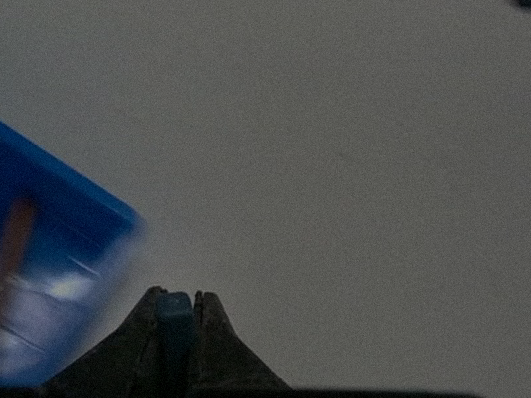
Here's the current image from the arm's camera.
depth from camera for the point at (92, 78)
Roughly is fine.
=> approximately 447 millimetres
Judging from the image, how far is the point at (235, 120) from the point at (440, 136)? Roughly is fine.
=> approximately 209 millimetres
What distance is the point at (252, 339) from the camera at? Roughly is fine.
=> approximately 403 millimetres
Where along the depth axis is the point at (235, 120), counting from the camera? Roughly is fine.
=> approximately 474 millimetres
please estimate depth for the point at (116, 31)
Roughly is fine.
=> approximately 472 millimetres
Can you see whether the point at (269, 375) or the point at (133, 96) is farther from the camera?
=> the point at (133, 96)
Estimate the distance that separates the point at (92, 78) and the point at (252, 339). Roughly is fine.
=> approximately 261 millimetres
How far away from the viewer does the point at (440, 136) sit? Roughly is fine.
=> approximately 538 millimetres
